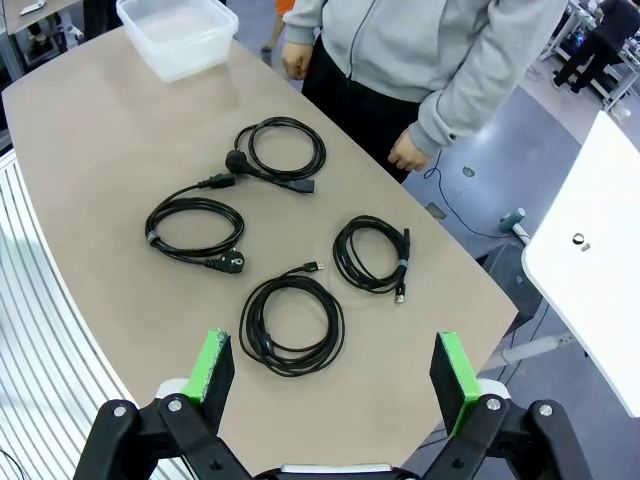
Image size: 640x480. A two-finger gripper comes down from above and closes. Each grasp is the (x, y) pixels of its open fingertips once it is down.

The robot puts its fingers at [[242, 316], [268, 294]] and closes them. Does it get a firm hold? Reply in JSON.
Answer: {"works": false, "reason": "finger_hits_object"}

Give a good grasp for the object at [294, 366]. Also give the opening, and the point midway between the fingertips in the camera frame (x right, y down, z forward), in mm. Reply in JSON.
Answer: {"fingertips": [[240, 296], [271, 314]], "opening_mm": 54, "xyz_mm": [-96, 85, 528]}

